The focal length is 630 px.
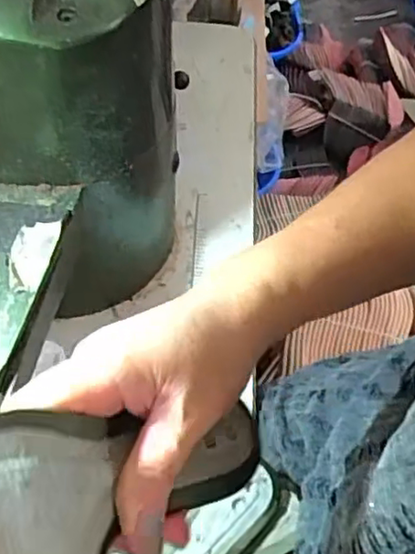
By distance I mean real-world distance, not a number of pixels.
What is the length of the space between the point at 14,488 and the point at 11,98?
27.7cm

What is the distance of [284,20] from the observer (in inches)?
71.88

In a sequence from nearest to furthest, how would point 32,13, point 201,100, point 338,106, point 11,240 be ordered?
point 32,13 → point 11,240 → point 201,100 → point 338,106

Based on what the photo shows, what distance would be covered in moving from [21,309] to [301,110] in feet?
4.590

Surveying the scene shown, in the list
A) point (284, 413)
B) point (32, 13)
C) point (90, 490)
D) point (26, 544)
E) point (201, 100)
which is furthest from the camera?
point (201, 100)

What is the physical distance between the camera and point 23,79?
39.0 centimetres

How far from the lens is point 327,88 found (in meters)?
1.796

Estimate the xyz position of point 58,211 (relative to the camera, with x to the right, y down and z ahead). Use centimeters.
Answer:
(-10.9, -4.8, 45.6)

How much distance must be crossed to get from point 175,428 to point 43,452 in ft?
0.187

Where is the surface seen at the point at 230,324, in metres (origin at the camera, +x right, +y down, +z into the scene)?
(0.010, 0.020, 0.275)

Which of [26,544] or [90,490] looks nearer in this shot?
[26,544]

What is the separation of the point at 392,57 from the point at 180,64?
1.111 metres

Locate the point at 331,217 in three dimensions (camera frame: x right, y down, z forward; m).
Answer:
(0.064, -0.031, 0.327)

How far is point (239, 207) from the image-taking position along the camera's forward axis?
0.716 metres

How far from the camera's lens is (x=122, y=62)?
1.343 feet

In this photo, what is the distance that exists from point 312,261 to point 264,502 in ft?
0.834

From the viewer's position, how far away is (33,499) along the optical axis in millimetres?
209

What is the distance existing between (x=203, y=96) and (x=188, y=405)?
2.122ft

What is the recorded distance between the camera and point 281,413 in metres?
0.560

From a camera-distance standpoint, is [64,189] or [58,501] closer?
[58,501]

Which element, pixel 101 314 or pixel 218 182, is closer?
pixel 101 314

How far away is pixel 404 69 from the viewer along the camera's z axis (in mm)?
1751

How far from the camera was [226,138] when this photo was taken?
80.5 cm
